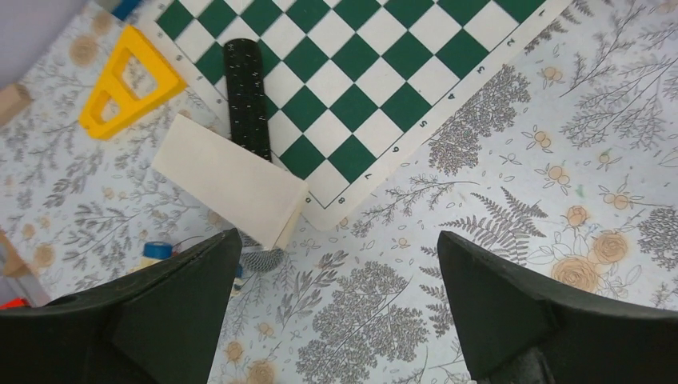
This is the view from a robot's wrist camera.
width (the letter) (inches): 3
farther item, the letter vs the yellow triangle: yellow triangle
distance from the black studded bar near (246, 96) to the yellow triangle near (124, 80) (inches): 7
